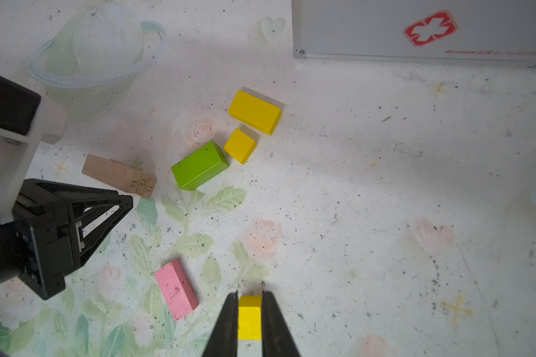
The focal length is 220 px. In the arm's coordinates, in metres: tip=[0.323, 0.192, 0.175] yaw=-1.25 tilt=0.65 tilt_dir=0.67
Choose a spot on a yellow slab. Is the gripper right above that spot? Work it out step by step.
Yellow slab: pixel (254, 111)
Going straight down, the gripper lands at: (283, 246)
Offset right in the image ≈ -0.029 m
Offset up in the image ≈ 0.150 m
Image right, in the arm's axes = (cos(yaw), sin(yaw)) = (cos(-1.25), sin(-1.25)) = (0.315, -0.949)
Image up, in the arm's axes = (-sin(yaw), cos(yaw)) = (0.949, 0.315)
Move = offset right · image right + offset up · image up = -0.029 · (0.315, -0.949) + 0.150 · (0.949, 0.315) = (0.133, 0.075) m
New position = tip + move = (0.323, 0.192) + (0.133, 0.075) = (0.456, 0.267) m
Length of the move = √(0.133² + 0.075²) = 0.153 m
Lined up (within 0.02 m)? 0.153 ≥ 0.02, so no
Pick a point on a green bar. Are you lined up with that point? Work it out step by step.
Green bar: pixel (204, 163)
Going straight down, the gripper lands at: (283, 246)
Offset right in the image ≈ -0.086 m
Offset up in the image ≈ 0.090 m
Image right, in the arm's axes = (cos(yaw), sin(yaw)) = (cos(-1.25), sin(-1.25)) = (0.315, -0.949)
Image up, in the arm's axes = (-sin(yaw), cos(yaw)) = (0.949, 0.315)
Move = offset right · image right + offset up · image up = -0.086 · (0.315, -0.949) + 0.090 · (0.949, 0.315) = (0.058, 0.110) m
New position = tip + move = (0.323, 0.192) + (0.058, 0.110) = (0.381, 0.302) m
Length of the move = √(0.058² + 0.110²) = 0.124 m
Lined up (within 0.02 m)? 0.124 ≥ 0.02, so no
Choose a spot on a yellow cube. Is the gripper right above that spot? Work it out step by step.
Yellow cube: pixel (239, 147)
Going straight down, the gripper lands at: (283, 246)
Offset right in the image ≈ -0.049 m
Offset up in the image ≈ 0.110 m
Image right, in the arm's axes = (cos(yaw), sin(yaw)) = (cos(-1.25), sin(-1.25)) = (0.315, -0.949)
Image up, in the arm's axes = (-sin(yaw), cos(yaw)) = (0.949, 0.315)
Move = offset right · image right + offset up · image up = -0.049 · (0.315, -0.949) + 0.110 · (0.949, 0.315) = (0.089, 0.081) m
New position = tip + move = (0.323, 0.192) + (0.089, 0.081) = (0.412, 0.273) m
Length of the move = √(0.089² + 0.081²) = 0.120 m
Lined up (within 0.02 m)? 0.120 ≥ 0.02, so no
